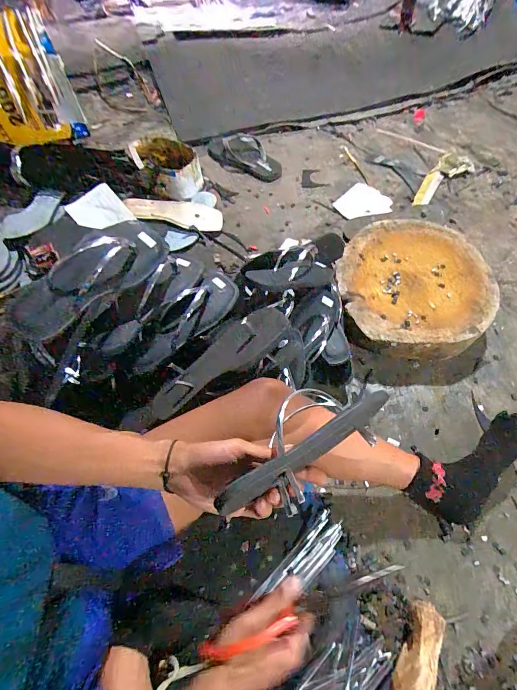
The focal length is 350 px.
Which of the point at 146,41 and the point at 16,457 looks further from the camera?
the point at 146,41

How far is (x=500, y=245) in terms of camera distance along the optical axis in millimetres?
1089

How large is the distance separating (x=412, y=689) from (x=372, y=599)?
12.6 centimetres

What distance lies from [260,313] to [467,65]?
211.3 centimetres

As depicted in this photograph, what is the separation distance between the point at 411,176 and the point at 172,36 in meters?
1.101

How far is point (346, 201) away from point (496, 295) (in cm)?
51.1

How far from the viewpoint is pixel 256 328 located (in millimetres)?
637

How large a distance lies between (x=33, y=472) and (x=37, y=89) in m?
1.208

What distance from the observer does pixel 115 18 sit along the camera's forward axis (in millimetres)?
1726

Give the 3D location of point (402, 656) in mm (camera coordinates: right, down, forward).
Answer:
(217, 469, 452)

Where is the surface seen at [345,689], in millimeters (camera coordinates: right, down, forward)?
(130, 514, 448)

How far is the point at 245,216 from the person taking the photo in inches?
43.23

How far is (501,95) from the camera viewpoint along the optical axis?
4.674 ft

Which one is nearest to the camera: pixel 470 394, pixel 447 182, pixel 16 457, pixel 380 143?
pixel 16 457

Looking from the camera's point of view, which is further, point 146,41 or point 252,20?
point 252,20

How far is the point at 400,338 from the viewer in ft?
2.307

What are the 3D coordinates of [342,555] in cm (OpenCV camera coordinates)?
(15.0, 37.2, 56.3)

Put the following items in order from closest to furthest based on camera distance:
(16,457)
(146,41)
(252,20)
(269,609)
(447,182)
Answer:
(269,609)
(16,457)
(447,182)
(146,41)
(252,20)

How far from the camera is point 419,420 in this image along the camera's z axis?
685 millimetres

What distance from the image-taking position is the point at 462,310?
739 millimetres

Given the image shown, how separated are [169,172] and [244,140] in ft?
0.968

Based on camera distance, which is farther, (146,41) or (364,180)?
(146,41)

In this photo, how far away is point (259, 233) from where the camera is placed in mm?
1060
